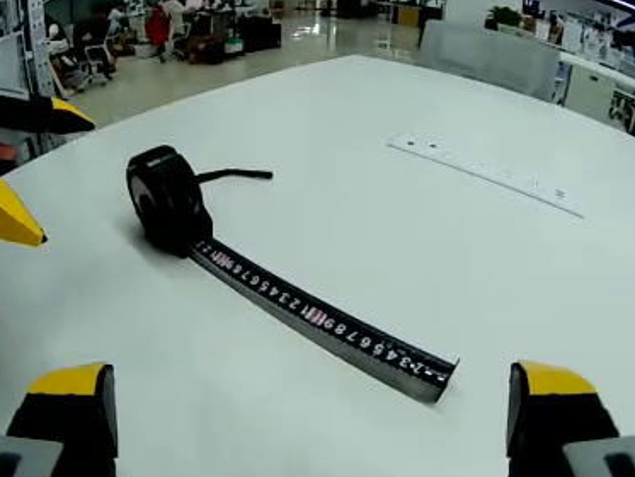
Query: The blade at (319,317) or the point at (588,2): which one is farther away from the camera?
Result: point at (588,2)
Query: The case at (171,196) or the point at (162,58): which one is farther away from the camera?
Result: point at (162,58)
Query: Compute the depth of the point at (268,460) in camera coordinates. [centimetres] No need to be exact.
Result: 18
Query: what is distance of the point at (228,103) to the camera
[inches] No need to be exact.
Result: 26
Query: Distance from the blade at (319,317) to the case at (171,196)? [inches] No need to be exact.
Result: 6
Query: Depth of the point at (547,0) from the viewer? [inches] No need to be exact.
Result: 158
